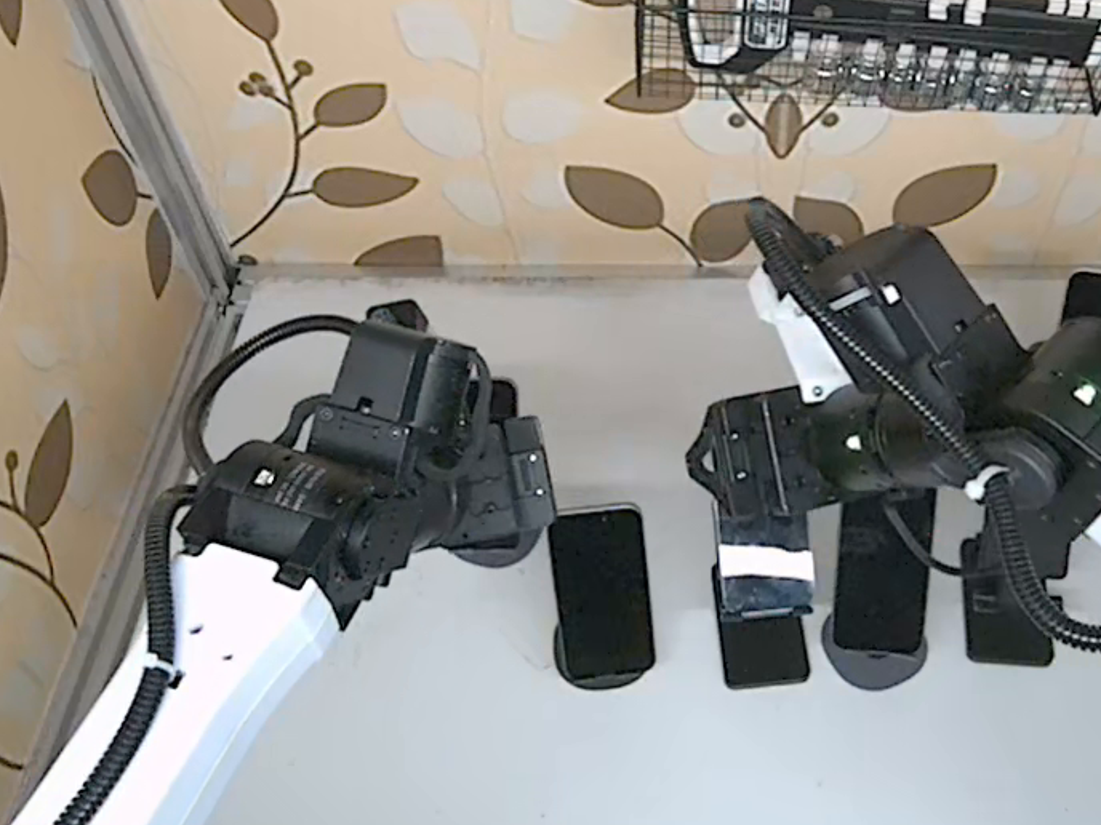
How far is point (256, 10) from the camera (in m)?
1.038
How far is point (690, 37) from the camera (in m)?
0.892
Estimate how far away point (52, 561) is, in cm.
98.2
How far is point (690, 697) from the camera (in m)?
0.947
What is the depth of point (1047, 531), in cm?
50.2
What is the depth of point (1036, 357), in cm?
50.5
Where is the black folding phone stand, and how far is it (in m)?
(999, 629), 0.958 m
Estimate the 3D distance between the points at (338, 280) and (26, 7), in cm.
37.8
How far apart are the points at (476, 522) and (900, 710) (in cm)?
41.5
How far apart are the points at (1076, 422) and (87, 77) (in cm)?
96.0
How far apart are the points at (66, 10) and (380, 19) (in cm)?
25.9
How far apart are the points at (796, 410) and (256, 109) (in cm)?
73.9
